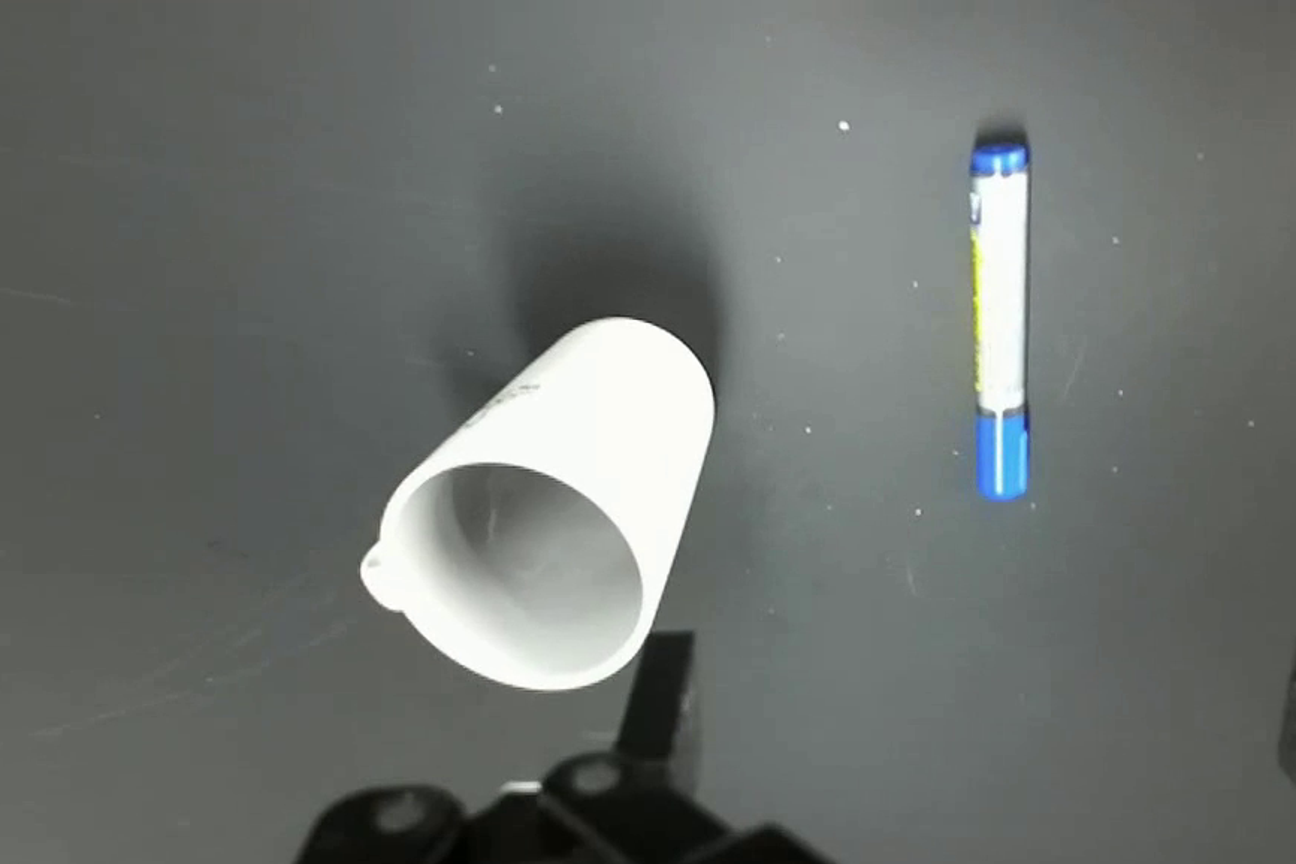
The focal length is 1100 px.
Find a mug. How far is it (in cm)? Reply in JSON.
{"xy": [640, 425], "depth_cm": 35.2}
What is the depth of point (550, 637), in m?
0.373
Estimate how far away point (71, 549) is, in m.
0.524
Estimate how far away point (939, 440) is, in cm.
42.8
